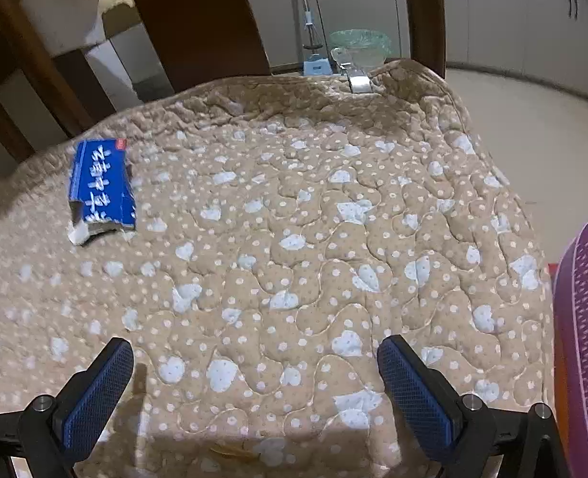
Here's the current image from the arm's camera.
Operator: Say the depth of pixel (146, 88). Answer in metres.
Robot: That's 1.053 m.
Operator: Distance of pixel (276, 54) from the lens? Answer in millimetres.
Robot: 1233 mm, roughly.
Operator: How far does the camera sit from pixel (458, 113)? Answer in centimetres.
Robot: Maybe 17.5 cm.
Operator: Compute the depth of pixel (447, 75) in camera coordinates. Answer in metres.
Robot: 1.136 m from the camera.
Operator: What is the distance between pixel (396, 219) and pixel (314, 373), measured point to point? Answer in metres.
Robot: I get 0.085 m.
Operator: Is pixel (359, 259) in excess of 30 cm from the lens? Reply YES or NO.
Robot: NO
